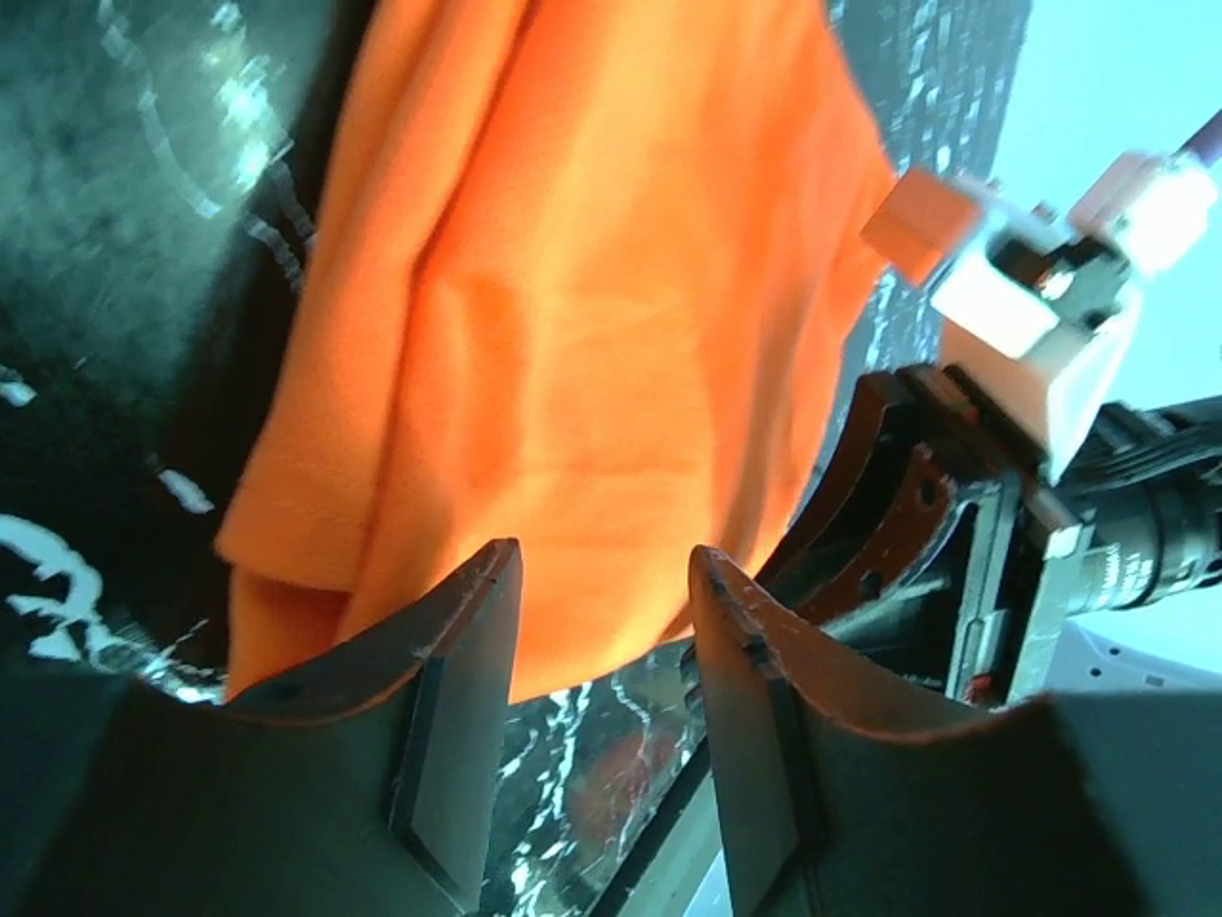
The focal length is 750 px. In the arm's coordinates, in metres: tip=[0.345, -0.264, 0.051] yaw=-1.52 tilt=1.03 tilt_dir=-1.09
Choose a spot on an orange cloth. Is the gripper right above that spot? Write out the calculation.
Orange cloth: at (592, 277)
Going straight down, the gripper lands at: (525, 530)
Gap right in the picture ≈ 0.024 m
Gap up in the picture ≈ 0.049 m
Picture right, in the arm's axes = (cos(yaw), sin(yaw)) = (cos(-1.52), sin(-1.52)) = (0.051, -0.999)
Picture up, in the arm's axes = (-sin(yaw), cos(yaw)) = (0.999, 0.051)
Move = gap right × picture right + gap up × picture up = 0.024 × (0.051, -0.999) + 0.049 × (0.999, 0.051) = (0.050, -0.021) m
Target = tip + move = (0.345, -0.264) + (0.050, -0.021) = (0.395, -0.285) m
Length of the move = √(0.050² + (-0.021)²) = 0.054 m
Lined up (within 0.02 m)? 0.054 ≥ 0.02, so no
